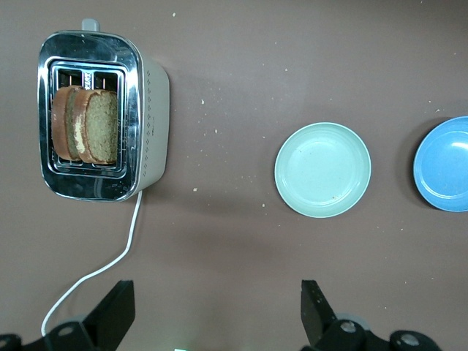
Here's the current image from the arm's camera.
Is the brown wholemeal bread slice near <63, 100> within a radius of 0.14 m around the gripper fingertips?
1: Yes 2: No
2
